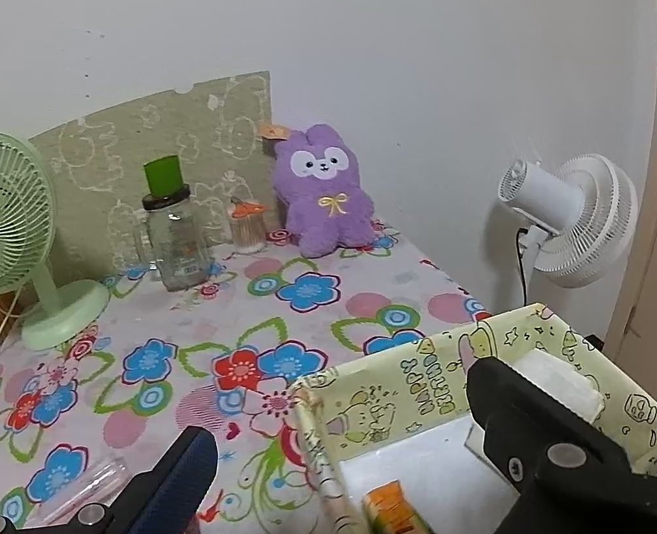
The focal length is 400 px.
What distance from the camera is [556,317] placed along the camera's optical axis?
0.251m

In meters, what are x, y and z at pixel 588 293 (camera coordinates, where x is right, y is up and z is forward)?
(0.839, -0.066, 1.101)

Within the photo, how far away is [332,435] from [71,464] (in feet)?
0.890

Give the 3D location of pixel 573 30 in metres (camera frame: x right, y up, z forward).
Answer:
(0.537, 0.579, 0.685)

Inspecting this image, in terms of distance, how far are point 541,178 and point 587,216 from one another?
0.117 m

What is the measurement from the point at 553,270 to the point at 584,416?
0.561 metres

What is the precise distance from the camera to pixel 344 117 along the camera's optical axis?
0.669 m

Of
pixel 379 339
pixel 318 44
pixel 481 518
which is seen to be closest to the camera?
pixel 481 518

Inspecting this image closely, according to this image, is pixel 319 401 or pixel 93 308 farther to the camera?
pixel 93 308

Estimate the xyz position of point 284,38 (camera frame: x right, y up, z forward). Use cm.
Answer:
(-8.3, 37.8, 58.1)

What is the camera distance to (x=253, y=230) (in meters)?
0.625

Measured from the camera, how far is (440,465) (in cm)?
25.7

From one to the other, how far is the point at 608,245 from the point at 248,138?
2.125ft

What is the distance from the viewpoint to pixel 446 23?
63.3 centimetres

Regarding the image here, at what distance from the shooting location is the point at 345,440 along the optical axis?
257 millimetres

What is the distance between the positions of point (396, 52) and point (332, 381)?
62.1cm

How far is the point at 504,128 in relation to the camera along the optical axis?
0.761 meters

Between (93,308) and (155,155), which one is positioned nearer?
(93,308)

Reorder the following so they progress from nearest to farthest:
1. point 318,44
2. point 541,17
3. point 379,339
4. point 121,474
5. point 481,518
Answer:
1. point 481,518
2. point 121,474
3. point 379,339
4. point 318,44
5. point 541,17

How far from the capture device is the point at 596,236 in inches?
23.43

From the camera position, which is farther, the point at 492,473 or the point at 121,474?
the point at 121,474

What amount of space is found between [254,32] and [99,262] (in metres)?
0.468

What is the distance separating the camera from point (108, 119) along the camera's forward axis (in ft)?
1.803
